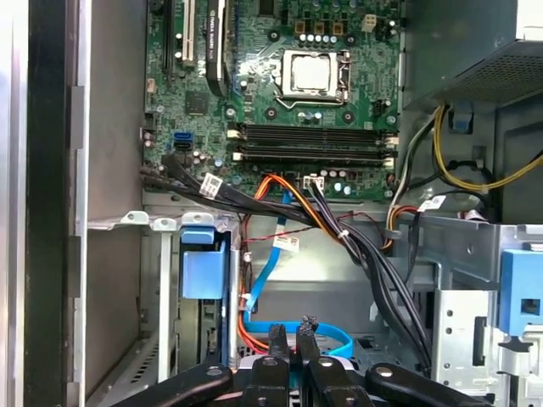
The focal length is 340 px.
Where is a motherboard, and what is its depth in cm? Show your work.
Position in the image: (263, 86)
Opposite edges: (146, 93), (397, 101)
Size in the image = √((397 - 146)² + (101 - 93)²) = 251 px
True size ≈ 24.1 cm
Depth = focal length × true size / size in the image = 340 × 24.1 / 251 = 32.6 cm
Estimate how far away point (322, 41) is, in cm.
32.1
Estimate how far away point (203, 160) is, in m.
0.316
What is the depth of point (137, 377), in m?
0.237
